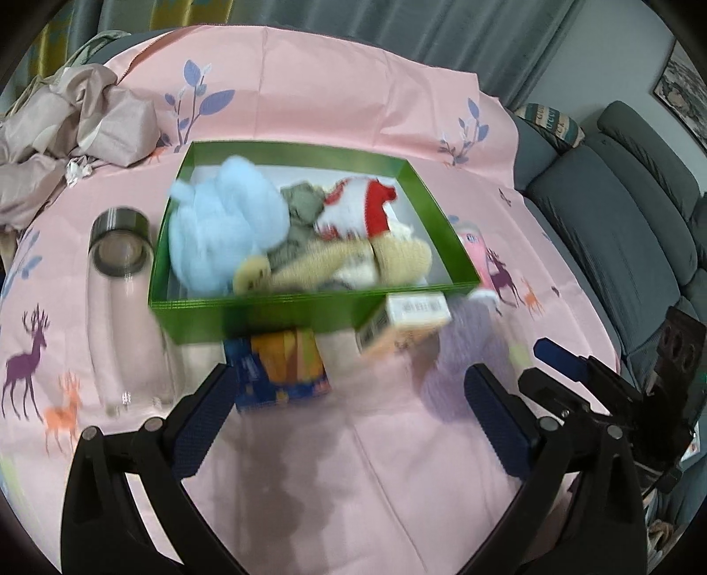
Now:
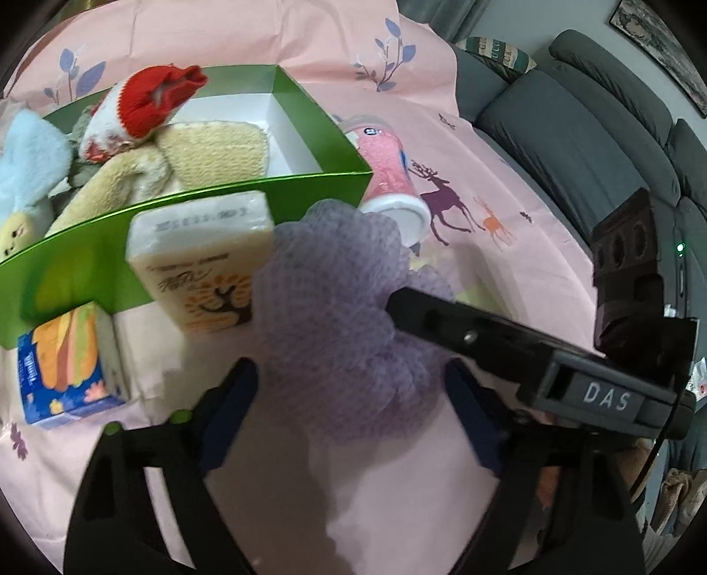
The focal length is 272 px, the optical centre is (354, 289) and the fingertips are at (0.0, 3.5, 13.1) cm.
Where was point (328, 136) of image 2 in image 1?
[454, 246]
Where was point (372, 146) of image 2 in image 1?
[472, 251]
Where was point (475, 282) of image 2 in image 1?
[515, 344]
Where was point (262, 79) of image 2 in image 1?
[390, 166]
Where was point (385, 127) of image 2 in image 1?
[478, 234]
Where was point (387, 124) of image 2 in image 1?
[479, 231]
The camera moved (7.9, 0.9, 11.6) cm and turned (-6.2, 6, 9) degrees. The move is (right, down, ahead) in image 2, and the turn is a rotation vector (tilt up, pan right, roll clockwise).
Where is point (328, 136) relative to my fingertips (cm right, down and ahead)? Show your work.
Same point in image 1: (454, 246)
Lens distortion: too large to triangulate
Estimated depth ≈ 14.6 cm
Right of the camera ≈ -1.6 cm
Down from the camera ≈ -9.3 cm
From the fingertips = (right, down, depth) - fingertips = (-1.6, -9.3, 14.6) - (0.0, 3.5, 13.1) = (-1.6, -12.8, 1.5) cm
Would the fingertips close on that exact spot? no
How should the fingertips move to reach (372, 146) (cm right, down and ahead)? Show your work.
Same point in image 1: (472, 251)
Lens distortion: too large to triangulate
Estimated depth ≈ 17.4 cm
Right of the camera ≈ 1.3 cm
Down from the camera ≈ -10.1 cm
From the fingertips = (right, down, depth) - fingertips = (1.3, -10.1, 17.4) - (0.0, 3.5, 13.1) = (1.3, -13.6, 4.3) cm
Would the fingertips close on that exact spot? no
